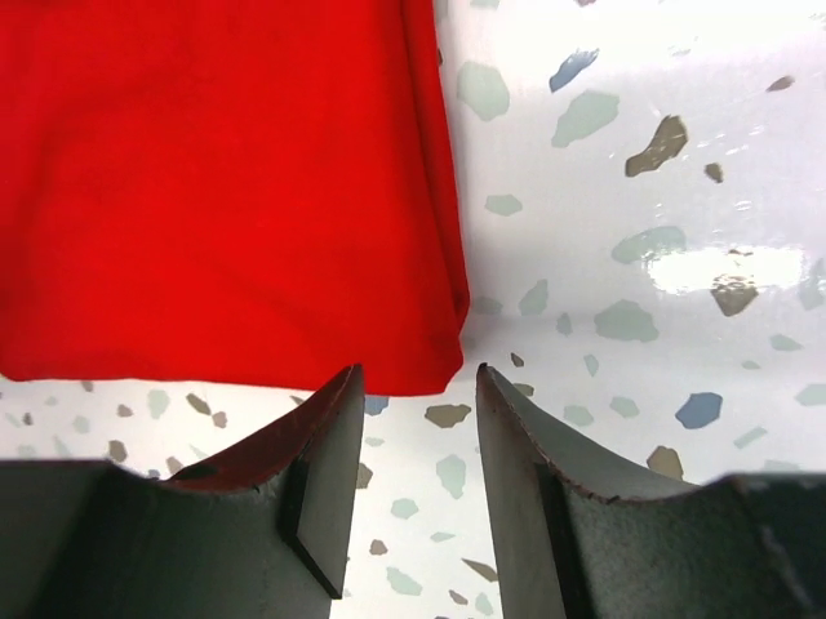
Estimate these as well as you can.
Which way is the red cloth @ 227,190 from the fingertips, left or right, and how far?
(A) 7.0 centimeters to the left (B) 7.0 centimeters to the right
A

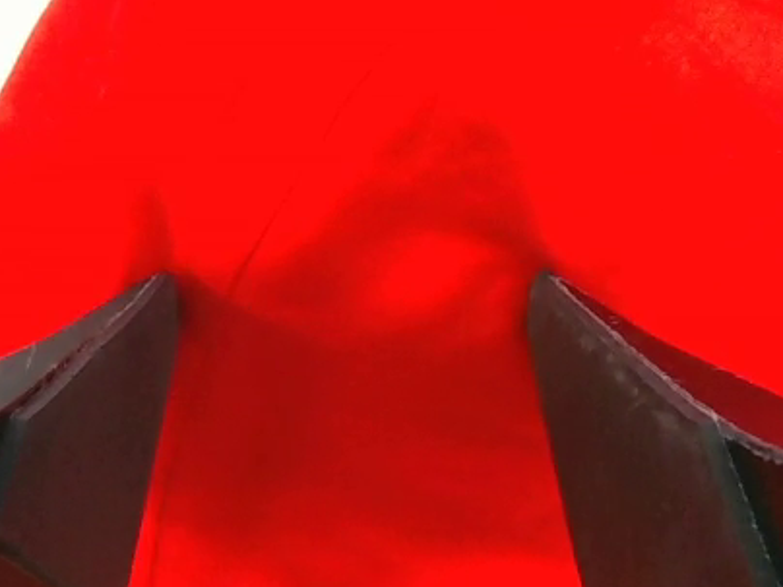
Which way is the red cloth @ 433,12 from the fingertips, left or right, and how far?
1.5 centimeters to the right.

